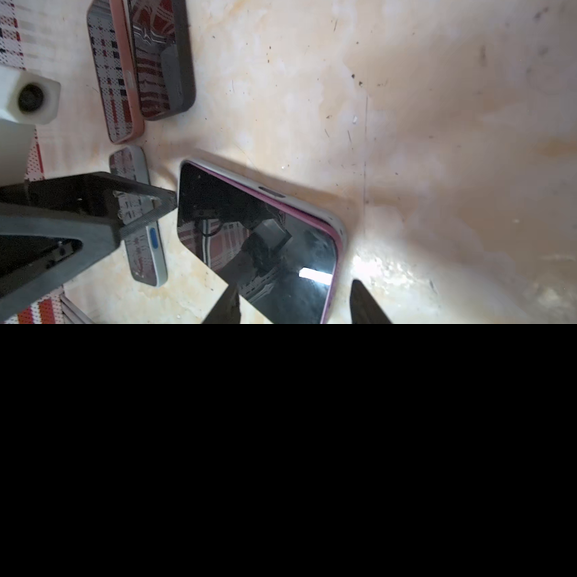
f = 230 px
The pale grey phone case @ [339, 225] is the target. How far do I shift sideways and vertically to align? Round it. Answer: 0.03 m right and 0.00 m up
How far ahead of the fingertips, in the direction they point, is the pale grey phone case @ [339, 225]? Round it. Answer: around 0.04 m
